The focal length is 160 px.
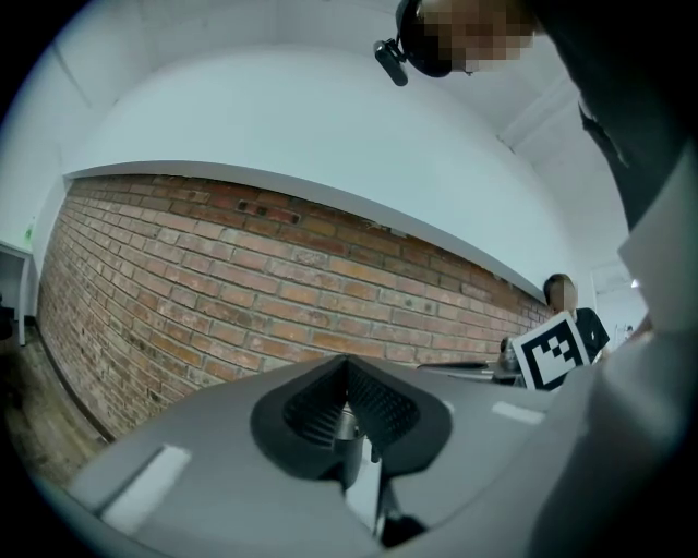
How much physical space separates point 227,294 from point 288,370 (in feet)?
1.558

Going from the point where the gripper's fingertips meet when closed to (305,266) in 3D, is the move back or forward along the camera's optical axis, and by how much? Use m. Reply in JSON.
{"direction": "forward", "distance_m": 0.382}

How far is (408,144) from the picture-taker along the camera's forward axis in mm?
500

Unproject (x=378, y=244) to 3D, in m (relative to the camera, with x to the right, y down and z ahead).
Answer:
(0.105, -0.115, 0.556)

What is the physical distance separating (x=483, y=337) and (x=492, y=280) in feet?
0.931

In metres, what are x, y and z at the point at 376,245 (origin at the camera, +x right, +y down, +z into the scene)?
(0.097, -0.111, 0.554)

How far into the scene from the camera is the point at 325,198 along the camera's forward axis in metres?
0.459

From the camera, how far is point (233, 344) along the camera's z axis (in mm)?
405

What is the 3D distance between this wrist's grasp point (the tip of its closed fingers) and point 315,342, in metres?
0.387

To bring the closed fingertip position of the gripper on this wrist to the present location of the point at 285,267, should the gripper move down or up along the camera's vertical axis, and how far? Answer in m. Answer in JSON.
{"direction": "up", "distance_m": 0.085}

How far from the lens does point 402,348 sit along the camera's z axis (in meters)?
0.510

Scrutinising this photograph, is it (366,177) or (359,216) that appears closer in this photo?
(366,177)

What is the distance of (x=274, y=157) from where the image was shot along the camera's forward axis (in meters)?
0.379

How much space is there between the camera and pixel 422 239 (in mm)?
543

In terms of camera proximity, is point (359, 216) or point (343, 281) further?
point (359, 216)

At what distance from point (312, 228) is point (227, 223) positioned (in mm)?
288

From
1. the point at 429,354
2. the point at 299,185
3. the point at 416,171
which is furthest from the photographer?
the point at 429,354

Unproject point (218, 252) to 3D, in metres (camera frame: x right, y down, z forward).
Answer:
(-0.408, -0.081, 0.439)

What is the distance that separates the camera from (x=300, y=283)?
1.575ft

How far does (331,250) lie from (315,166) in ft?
0.827

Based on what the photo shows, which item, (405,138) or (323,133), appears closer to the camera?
(323,133)

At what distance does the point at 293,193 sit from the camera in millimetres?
460

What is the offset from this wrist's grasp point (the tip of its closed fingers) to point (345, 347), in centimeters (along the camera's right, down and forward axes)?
(-1.8, 15.4, 36.3)

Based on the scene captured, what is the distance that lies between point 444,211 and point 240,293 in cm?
68.4

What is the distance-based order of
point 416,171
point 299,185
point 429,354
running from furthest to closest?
point 429,354, point 416,171, point 299,185

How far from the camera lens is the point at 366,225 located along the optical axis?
0.559 metres

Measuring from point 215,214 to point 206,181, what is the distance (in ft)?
0.566
